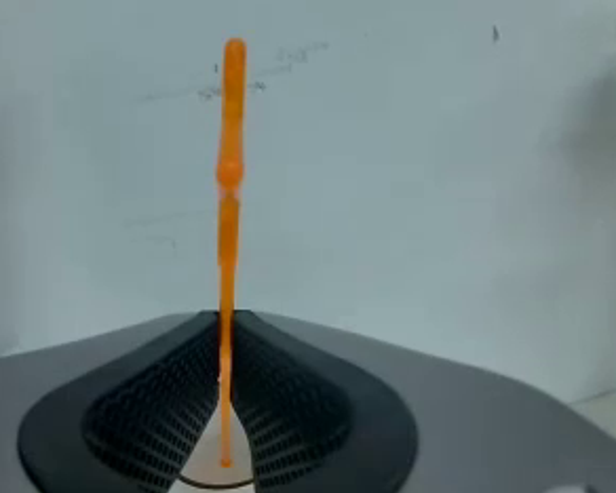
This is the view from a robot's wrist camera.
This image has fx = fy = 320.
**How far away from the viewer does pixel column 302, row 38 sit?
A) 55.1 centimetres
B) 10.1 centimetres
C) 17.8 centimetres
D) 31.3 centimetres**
C)

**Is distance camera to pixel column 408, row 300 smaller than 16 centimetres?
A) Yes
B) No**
B)

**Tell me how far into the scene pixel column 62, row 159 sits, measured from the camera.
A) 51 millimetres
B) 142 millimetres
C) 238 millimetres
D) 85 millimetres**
C)

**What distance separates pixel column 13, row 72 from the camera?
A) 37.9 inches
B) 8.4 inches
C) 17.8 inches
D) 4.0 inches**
B)

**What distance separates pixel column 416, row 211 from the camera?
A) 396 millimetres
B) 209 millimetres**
B)

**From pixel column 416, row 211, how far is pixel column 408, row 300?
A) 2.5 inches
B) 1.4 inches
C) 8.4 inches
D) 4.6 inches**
A)

